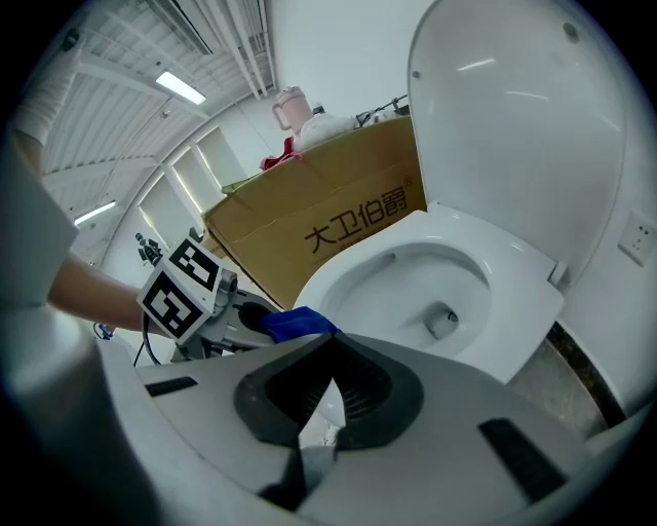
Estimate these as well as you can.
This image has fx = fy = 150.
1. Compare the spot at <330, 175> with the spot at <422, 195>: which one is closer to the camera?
The spot at <330, 175> sits closer.
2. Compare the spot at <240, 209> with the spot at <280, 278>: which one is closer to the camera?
The spot at <240, 209> sits closer.
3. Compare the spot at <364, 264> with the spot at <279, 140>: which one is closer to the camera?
The spot at <364, 264> sits closer.
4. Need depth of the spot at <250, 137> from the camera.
Depth: 266.0 cm.
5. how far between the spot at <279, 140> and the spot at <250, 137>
About 66.3 cm apart.
